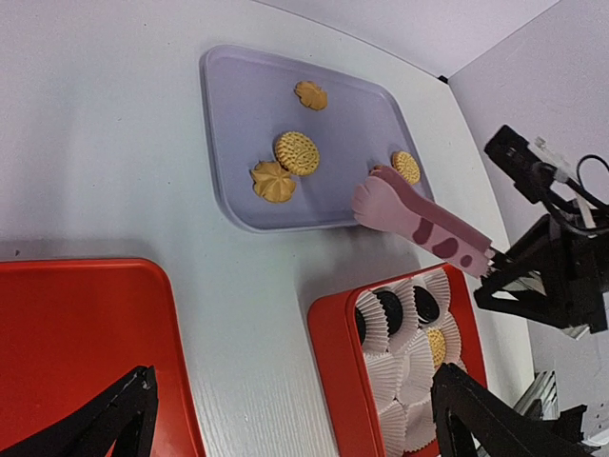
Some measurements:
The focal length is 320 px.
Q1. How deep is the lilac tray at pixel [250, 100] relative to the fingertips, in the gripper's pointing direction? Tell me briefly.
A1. 29 cm along the approach axis.

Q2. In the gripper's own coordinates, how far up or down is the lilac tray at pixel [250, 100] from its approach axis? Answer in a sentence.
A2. You'd move 7 cm up.

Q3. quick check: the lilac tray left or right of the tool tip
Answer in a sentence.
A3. For the lilac tray, it's left.

